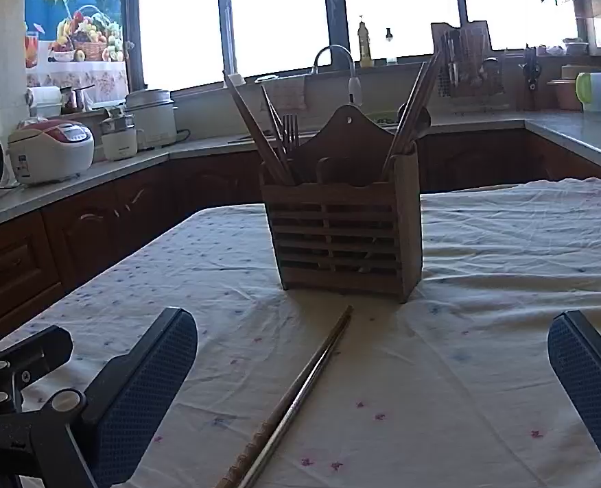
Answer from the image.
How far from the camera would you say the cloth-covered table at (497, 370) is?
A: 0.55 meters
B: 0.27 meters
B: 0.27 meters

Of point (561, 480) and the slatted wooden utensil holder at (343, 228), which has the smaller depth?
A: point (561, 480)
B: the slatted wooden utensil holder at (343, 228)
A: point (561, 480)

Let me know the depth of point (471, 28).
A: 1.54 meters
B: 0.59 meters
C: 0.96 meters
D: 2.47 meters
A: 1.54 meters

